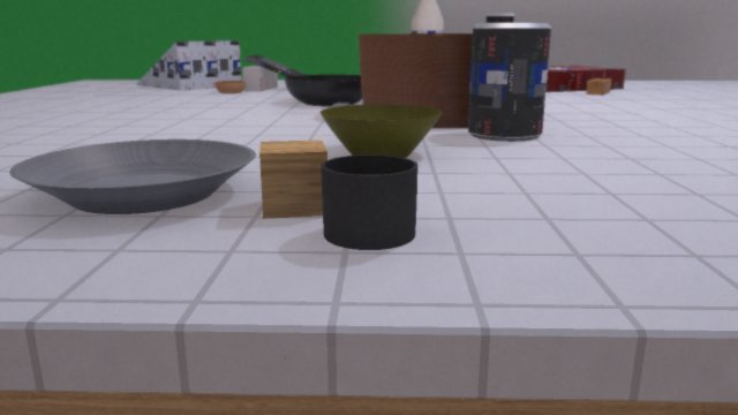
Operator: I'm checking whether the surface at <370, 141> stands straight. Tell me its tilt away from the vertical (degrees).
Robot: 37
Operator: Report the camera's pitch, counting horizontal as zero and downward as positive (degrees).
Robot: 17
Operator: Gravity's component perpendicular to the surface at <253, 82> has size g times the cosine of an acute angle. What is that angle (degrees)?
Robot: 90
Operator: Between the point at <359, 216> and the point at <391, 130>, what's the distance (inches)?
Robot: 7.5
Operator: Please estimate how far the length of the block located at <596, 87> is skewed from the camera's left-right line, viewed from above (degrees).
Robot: 59
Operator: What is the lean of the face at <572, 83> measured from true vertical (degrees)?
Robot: 0
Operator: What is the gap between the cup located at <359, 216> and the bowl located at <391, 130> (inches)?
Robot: 5.3
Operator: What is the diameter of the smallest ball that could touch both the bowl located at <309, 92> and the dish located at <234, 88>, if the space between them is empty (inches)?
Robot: 5.9
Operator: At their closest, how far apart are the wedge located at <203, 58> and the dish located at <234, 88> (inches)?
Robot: 2.8
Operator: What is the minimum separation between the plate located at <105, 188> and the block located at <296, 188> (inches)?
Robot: 0.4
